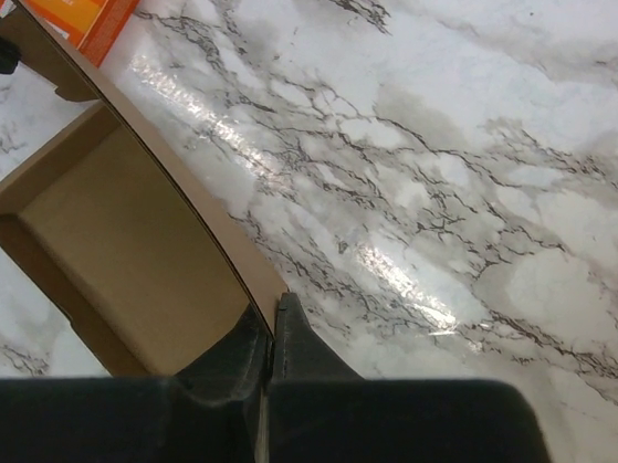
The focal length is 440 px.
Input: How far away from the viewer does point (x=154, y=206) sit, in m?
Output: Roughly 0.227m
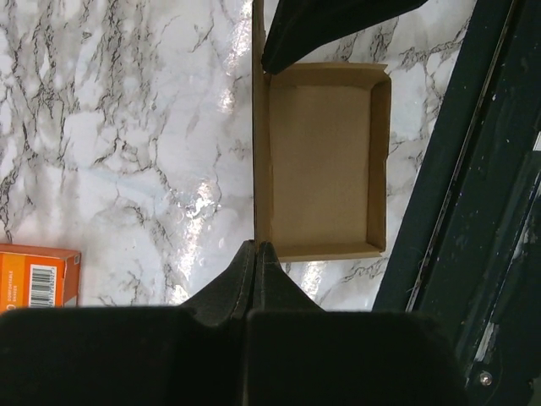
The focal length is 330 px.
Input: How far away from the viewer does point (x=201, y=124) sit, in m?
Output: Roughly 0.253m
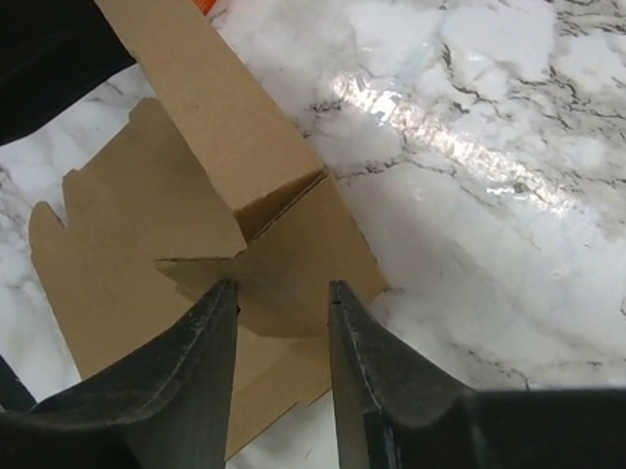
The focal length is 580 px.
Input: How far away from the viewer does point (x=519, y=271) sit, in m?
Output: Roughly 0.198m
